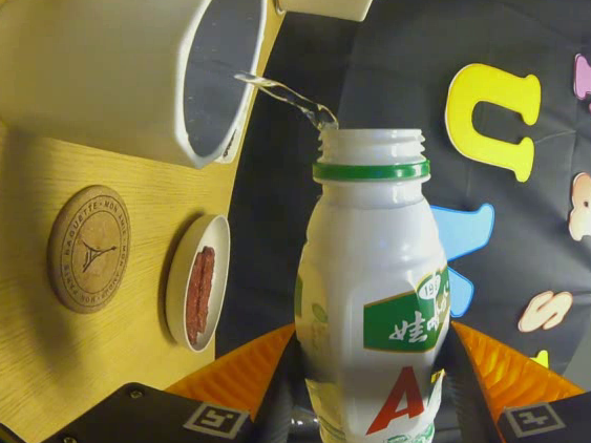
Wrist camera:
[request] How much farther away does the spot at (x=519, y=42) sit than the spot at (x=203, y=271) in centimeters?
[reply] 37.0
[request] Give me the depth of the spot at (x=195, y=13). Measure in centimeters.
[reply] 7.6
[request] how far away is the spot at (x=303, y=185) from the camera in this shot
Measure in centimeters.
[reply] 84.7
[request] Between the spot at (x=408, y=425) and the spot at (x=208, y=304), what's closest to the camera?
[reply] spot at (x=408, y=425)
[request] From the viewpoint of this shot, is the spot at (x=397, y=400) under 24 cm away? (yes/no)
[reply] yes
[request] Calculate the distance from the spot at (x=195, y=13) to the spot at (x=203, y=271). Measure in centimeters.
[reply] 40.0
